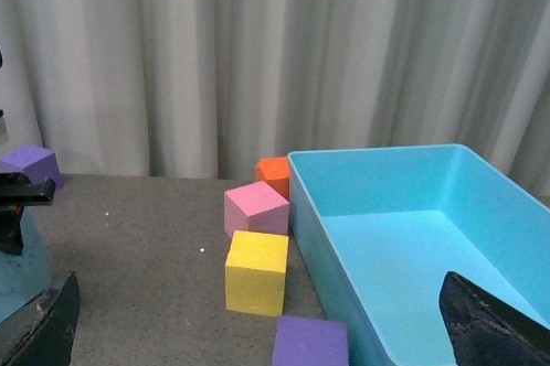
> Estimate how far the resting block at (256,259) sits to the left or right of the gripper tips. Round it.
Right: 3cm
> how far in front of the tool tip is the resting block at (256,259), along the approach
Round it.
26cm
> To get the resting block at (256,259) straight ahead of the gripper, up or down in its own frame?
Down
